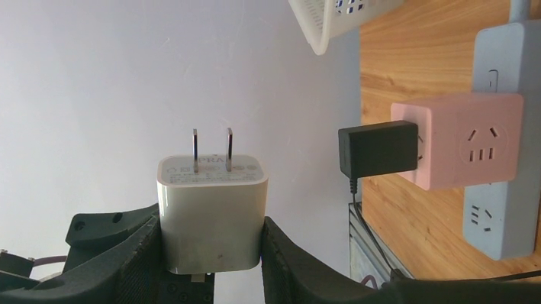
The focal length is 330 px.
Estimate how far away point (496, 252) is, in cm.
25.2
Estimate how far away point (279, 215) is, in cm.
70.3
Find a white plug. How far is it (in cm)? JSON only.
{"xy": [212, 186], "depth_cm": 11.6}
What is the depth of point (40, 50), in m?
0.59
